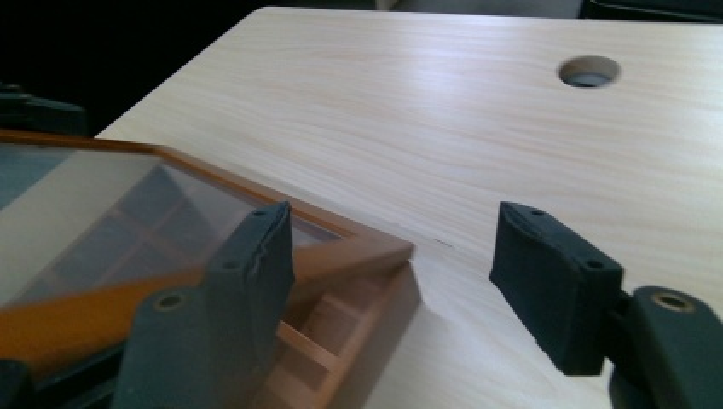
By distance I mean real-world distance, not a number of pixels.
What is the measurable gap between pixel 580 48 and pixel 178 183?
38.5 cm

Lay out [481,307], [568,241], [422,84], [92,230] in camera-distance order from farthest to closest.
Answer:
[422,84], [481,307], [92,230], [568,241]

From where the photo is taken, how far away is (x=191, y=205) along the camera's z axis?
9.33 inches

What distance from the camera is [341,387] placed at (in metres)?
0.188

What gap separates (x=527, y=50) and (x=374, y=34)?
19.6cm

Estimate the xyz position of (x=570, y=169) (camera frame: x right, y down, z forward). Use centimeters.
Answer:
(15.8, -2.6, 27.7)

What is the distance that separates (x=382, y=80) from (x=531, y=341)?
1.004 feet

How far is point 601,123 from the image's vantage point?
0.972 feet

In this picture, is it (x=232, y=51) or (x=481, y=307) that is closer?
(x=481, y=307)

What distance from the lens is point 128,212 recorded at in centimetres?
20.3

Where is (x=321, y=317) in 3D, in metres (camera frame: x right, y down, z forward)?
(-0.027, 0.078, 0.252)

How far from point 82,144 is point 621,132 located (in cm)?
43.3

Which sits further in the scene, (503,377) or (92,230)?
(503,377)

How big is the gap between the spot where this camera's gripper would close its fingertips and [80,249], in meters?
0.127

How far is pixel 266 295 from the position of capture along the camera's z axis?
2.96 inches

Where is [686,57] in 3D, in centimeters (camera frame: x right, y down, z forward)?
(27.8, -12.6, 31.5)

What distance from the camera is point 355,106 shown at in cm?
39.9

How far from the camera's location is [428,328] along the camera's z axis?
0.234 metres

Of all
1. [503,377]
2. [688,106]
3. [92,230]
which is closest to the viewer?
[92,230]

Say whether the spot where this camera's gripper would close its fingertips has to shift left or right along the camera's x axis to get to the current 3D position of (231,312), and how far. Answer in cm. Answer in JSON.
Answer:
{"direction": "left", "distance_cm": 3.2}

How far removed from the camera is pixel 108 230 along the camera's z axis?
175mm

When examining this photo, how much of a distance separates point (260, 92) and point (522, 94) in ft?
1.013

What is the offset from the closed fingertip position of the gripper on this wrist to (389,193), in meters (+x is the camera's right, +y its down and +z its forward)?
(0.015, -0.015, 0.199)

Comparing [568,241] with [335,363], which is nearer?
[568,241]

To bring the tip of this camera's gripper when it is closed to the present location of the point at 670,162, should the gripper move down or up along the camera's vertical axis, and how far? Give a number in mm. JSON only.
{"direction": "up", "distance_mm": 36}

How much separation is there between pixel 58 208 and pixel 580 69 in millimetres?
410

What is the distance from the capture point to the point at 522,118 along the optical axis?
0.323m
